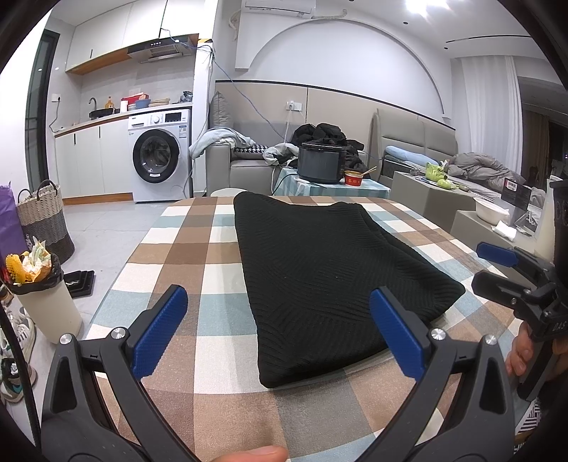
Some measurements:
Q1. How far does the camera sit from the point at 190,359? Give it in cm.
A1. The camera is 17.5 centimetres from the point at 190,359.

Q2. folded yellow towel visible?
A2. no

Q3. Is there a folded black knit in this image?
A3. yes

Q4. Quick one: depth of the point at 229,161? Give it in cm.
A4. Roughly 199.3 centimetres.

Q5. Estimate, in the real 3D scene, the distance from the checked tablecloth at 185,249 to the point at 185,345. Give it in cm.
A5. Best guess: 20.7 centimetres.

